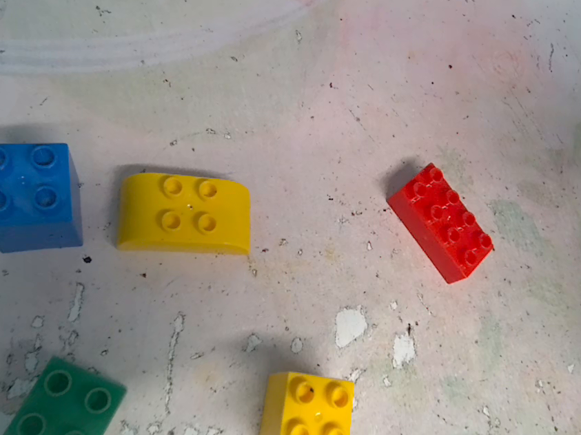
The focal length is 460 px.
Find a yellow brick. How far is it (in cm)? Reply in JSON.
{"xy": [182, 213], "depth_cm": 22.3}
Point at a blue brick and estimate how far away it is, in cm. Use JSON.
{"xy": [25, 178], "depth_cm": 18.5}
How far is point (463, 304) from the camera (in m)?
0.292
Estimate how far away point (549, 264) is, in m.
0.330
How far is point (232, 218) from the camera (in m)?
0.234
